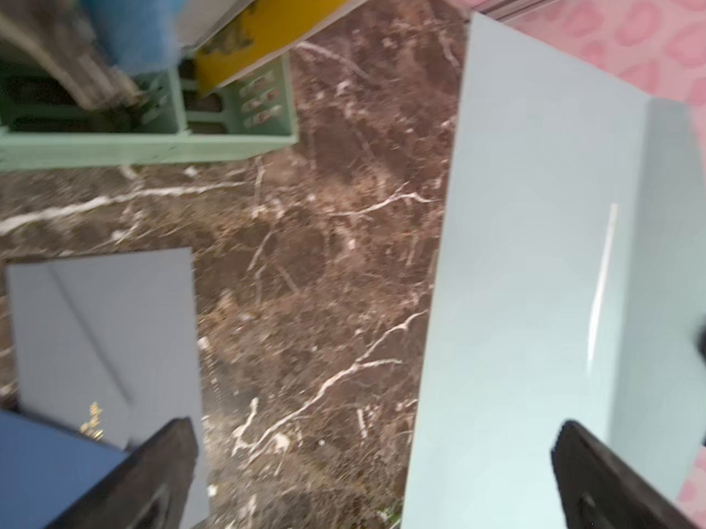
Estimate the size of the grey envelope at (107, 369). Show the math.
Physical size ≈ 13.0 cm
Edge pixels: (98, 256), (113, 444)
Apparent size = √((113 - 98)² + (444 - 256)²) = 189 px
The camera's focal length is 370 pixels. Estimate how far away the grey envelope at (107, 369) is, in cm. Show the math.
Depth = focal length × physical size / apparent size = 370 × 13.0 / 189 = 25.4 cm
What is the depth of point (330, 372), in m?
0.417
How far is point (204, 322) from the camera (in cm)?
31.6
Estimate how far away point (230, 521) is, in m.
0.334
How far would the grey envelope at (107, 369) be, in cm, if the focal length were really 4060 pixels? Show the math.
Depth = focal length × physical size / apparent size = 4060 × 13.0 / 189 = 279.3 cm
